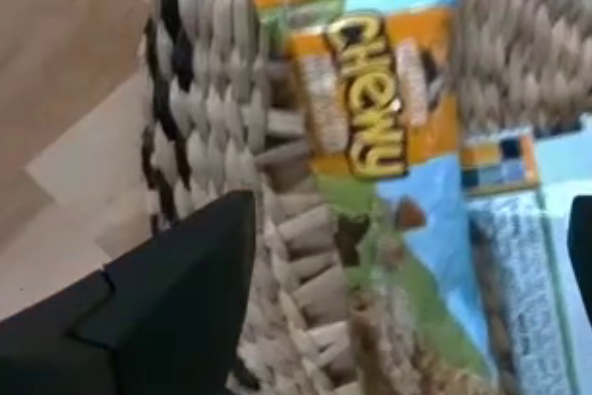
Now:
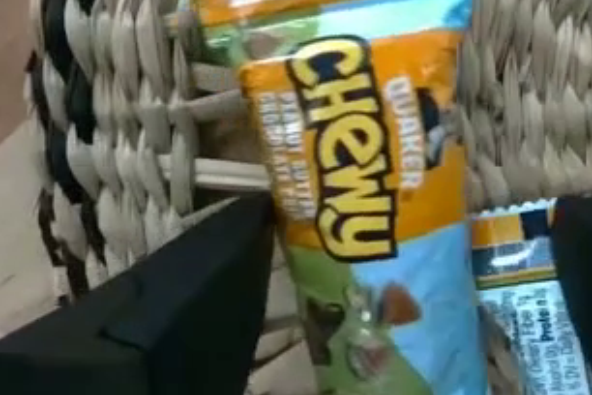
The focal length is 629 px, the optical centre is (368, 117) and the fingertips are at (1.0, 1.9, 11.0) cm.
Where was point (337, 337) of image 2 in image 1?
[364, 241]
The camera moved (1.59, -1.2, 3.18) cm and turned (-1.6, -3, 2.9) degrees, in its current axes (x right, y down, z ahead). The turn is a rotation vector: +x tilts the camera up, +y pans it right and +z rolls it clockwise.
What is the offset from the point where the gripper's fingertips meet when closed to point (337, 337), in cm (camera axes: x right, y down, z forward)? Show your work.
Same point in image 1: (364, 241)
Lens distortion: small
Corrected for the turn = (364, 241) rotated by (1.6, 3, -2.9) degrees = (403, 222)
Parallax in y = 222 - 337 = -115 px
Pixels from centre = 222 - 117 = 105 px
Depth = (focal length * move down - pixels from centre * move ahead) / parallax = (629 * (-1.2) - 105 * 3.18) / (-115) = (-754.8 - 333.9) / (-115) = -1088.7 / (-115) = 9.5 cm
Right of the camera = (x - centre x) * depth / focal length = (337 - 368) * 9.5 / 629 = -0.5 cm
Down from the camera = (y - centre y) * depth / focal length = (337 - 117) * 9.5 / 629 = 3.3 cm
Offset = (right, down, depth) - fingertips = (-0.5, 3.3, 9.5) - (1.0, 1.9, 11.0) = (-1.5, 1.4, -1.5) cm
Between the fingers? yes
